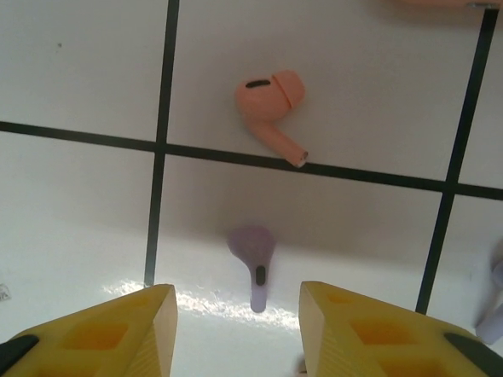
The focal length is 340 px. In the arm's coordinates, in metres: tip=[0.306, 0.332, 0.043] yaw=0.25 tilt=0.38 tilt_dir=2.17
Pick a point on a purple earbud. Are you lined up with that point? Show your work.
Purple earbud: pixel (251, 262)
Spot straight below the gripper: (247, 263)
Offset right in the picture ≈ 0.001 m
Offset up in the picture ≈ 0.001 m
Picture right, in the arm's axes = (cos(yaw), sin(yaw)) = (cos(0.25), sin(0.25)) = (0.969, 0.247)
Picture up, in the arm's axes = (-sin(yaw), cos(yaw)) = (-0.247, 0.969)
Move = offset right × picture right + offset up × picture up = 0.001 × (0.969, 0.247) + 0.001 × (-0.247, 0.969) = (0.001, 0.001) m
Goal = tip + move = (0.306, 0.332) + (0.001, 0.001) = (0.307, 0.333) m
Distance to move = √(0.001² + 0.001²) = 0.001 m
Lined up (within 0.02 m)? 0.001 < 0.02, so yes
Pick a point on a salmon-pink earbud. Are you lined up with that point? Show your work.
Salmon-pink earbud: pixel (271, 113)
Spot straight below the gripper: (247, 263)
Offset right in the picture ≈ 0.009 m
Offset up in the picture ≈ 0.052 m
Picture right, in the arm's axes = (cos(yaw), sin(yaw)) = (cos(0.25), sin(0.25)) = (0.969, 0.247)
Picture up, in the arm's axes = (-sin(yaw), cos(yaw)) = (-0.247, 0.969)
Move = offset right × picture right + offset up × picture up = 0.009 × (0.969, 0.247) + 0.052 × (-0.247, 0.969) = (-0.004, 0.053) m
Goal = tip + move = (0.306, 0.332) + (-0.004, 0.053) = (0.302, 0.385) m
Distance to move = √((-0.004)² + 0.053²) = 0.053 m
Lined up (within 0.02 m)? 0.053 ≥ 0.02, so no
